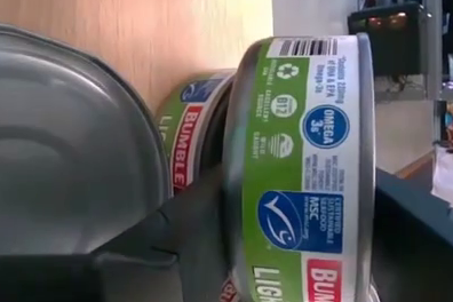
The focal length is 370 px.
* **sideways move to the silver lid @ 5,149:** 8.2 cm to the left.
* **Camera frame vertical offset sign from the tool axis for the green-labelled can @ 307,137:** Up.
